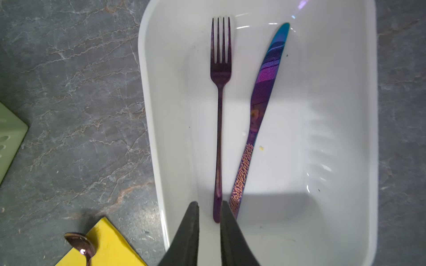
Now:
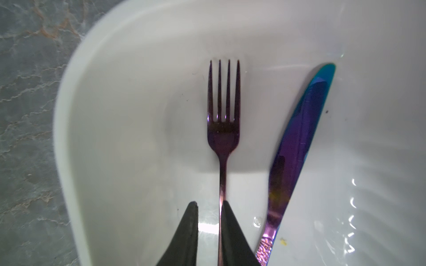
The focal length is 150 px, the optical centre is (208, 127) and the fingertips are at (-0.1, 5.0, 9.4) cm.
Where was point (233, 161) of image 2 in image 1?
[226, 91]
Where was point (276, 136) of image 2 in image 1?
[255, 72]
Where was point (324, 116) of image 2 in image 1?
[285, 58]
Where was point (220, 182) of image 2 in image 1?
[218, 106]
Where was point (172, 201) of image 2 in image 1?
[186, 121]
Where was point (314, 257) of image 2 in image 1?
[283, 160]
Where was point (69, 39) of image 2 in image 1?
[122, 13]
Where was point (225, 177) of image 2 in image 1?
[221, 102]
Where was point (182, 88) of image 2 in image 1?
[194, 42]
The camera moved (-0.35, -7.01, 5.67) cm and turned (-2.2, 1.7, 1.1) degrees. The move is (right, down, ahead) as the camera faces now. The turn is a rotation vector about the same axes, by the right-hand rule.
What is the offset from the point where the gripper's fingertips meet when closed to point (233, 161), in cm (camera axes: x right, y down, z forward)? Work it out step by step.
In image 1: (226, 91)
Lens distortion: small
With the camera's turn undone = (226, 91) rotated by (2.2, -1.7, -1.1) degrees = (221, 85)
Disparity in y = 85 − 161 = -76 px
Pixels from centre = 85 − 127 = -42 px
Depth = (focal length × move down − pixels from centre × move ahead) / disparity = (150 × (-7.01) − (-42) × 5.67) / (-76) = (-1051.5 − (-238.14)) / (-76) = -813.36 / (-76) = 10.7 cm
Right of the camera ≈ 1.7 cm
Down from the camera ≈ 2.3 cm
Offset = (right, down, depth) − fingertips = (1.7, 2.3, 10.7) − (-0.1, 5.0, 9.4) = (1.8, -2.7, 1.3) cm
Would closing now pinch that exact spot? no
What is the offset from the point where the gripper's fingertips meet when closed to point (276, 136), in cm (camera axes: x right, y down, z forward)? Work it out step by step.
In image 1: (255, 72)
Lens distortion: small, but non-square pixels can throw off triangulation
Depth ≈ 10.8 cm
Right of the camera = (x − centre x) × depth / focal length = (276 − 208) × 10.8 / 150 = 4.9 cm
Down from the camera = (y − centre y) × depth / focal length = (136 − 127) × 10.8 / 150 = 0.6 cm
Offset = (right, down, depth) − fingertips = (4.9, 0.6, 10.8) − (-0.1, 5.0, 9.4) = (5.0, -4.4, 1.4) cm
Would closing now pinch that exact spot? no
